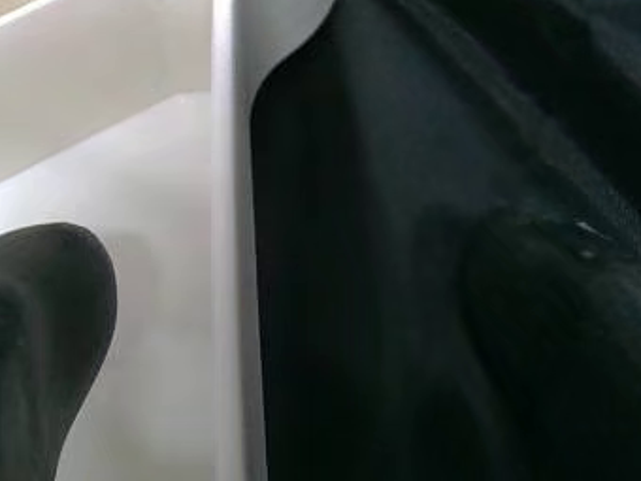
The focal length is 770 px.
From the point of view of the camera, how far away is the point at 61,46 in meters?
0.112

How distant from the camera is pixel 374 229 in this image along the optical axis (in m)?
0.124

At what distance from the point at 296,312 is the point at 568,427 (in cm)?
5.0

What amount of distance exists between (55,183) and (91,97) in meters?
0.018

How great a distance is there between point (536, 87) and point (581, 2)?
0.60 inches

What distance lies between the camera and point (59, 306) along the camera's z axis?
80mm

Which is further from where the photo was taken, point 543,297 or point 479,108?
point 479,108

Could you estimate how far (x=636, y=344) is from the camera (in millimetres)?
70

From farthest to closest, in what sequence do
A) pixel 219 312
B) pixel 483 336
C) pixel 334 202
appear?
pixel 334 202, pixel 483 336, pixel 219 312

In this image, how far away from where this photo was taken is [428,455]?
4.24 inches

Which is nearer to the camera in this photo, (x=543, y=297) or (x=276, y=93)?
(x=543, y=297)

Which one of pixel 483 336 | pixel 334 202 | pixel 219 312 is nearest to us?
pixel 219 312

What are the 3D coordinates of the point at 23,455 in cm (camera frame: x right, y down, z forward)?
(-2.7, 2.0, 6.9)

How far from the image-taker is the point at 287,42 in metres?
0.119

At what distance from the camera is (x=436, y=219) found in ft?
0.404

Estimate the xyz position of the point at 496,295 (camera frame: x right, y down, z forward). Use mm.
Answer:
(21, 6, 95)

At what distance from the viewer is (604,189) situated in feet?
0.409

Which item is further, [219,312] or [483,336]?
[483,336]

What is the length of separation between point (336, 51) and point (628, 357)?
8.3cm

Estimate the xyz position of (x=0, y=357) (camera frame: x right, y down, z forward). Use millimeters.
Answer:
(-27, 10, 63)

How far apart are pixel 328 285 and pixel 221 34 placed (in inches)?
1.81

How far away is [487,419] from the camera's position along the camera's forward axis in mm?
107

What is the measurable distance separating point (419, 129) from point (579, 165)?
0.084ft
